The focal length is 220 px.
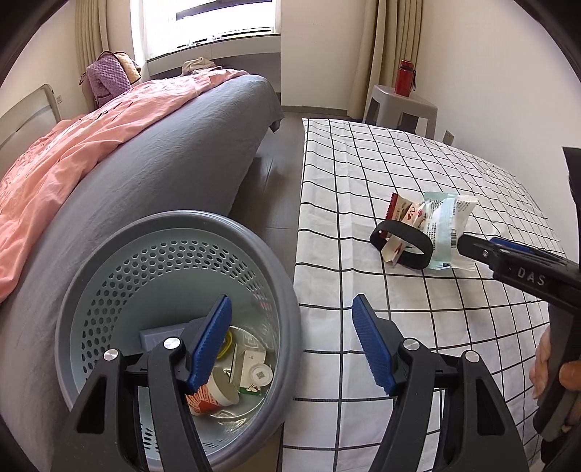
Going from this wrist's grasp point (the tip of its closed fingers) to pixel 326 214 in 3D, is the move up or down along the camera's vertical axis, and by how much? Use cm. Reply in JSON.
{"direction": "up", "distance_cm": 7.3}

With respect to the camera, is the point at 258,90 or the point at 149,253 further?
the point at 258,90

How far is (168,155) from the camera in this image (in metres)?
0.337

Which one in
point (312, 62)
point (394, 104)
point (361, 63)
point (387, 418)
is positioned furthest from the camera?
point (312, 62)

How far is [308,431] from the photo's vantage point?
11.7cm

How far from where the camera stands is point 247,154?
70.5 cm

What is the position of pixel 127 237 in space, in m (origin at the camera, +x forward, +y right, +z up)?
(0.213, -0.195, 0.012)

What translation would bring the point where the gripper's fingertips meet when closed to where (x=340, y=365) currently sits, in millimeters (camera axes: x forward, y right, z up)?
(20, 37, -54)

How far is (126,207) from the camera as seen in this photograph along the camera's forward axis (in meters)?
0.255

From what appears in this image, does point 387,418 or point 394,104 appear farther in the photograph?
point 394,104

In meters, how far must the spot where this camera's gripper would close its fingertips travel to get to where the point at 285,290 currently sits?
0.038

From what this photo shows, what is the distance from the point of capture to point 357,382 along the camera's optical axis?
14.1 centimetres

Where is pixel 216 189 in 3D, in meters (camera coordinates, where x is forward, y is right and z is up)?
(0.505, -0.179, 0.141)

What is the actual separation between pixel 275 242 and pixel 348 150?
52.4 centimetres

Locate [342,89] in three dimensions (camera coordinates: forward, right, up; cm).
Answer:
(149.3, 43.2, 132.6)

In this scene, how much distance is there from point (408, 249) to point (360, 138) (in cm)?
29.1

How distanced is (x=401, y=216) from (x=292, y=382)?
190mm

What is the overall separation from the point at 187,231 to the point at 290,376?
187mm

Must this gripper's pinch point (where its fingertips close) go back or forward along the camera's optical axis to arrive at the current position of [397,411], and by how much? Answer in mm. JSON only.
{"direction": "back", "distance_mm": 83}

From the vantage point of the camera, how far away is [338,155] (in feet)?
1.098

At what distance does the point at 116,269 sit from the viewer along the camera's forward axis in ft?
0.708

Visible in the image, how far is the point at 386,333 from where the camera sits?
0.081m

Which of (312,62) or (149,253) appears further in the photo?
(312,62)

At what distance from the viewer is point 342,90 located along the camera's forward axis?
4.927ft

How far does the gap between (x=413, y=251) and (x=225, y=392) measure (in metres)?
0.321

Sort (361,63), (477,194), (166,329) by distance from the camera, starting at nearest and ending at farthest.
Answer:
(166,329)
(477,194)
(361,63)

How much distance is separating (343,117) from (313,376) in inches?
76.60
